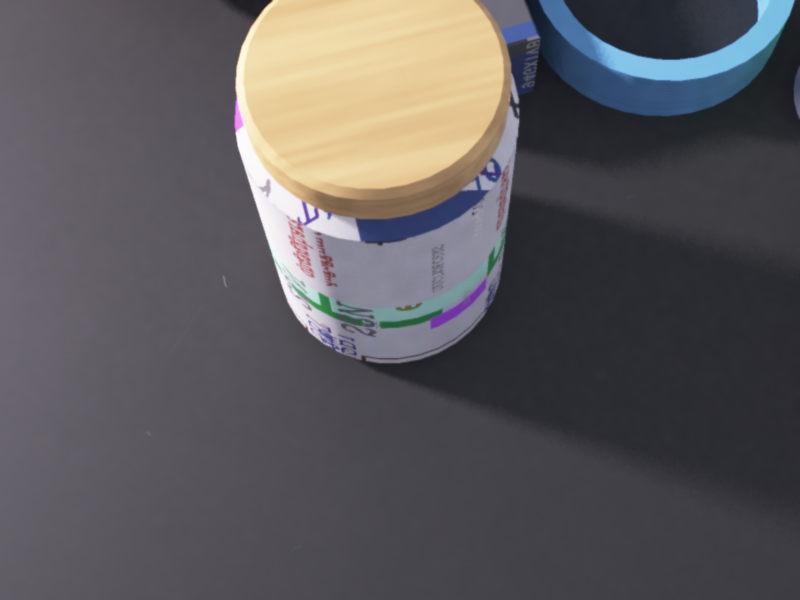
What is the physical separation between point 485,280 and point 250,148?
0.093m

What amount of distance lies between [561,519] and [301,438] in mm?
86

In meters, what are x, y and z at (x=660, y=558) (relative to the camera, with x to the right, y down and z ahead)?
(0.080, 0.080, 0.388)

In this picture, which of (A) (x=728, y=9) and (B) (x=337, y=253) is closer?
(B) (x=337, y=253)

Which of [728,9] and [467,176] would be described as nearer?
[467,176]

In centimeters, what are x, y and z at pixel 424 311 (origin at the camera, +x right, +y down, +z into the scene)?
(0.7, 0.3, 36.8)

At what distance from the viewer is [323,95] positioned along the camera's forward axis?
12.13 inches

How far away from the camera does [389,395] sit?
1.344 ft

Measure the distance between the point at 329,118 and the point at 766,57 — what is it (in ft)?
0.660

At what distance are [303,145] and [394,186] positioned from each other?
0.97 inches

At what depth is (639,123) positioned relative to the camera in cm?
44.2

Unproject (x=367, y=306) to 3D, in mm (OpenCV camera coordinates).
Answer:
(-9, 2, 359)

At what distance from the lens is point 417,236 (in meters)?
0.316

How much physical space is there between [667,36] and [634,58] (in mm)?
38

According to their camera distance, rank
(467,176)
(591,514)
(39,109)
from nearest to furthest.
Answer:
(467,176) → (591,514) → (39,109)

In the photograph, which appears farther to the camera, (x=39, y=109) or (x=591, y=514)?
(x=39, y=109)

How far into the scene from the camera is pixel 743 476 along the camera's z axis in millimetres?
397

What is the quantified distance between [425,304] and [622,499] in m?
0.093

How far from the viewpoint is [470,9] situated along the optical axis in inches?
12.42

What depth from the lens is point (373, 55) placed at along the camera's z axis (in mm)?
312

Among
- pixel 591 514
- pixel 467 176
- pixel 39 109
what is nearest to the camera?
pixel 467 176

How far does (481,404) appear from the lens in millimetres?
408

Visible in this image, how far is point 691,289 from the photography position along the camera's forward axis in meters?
0.420
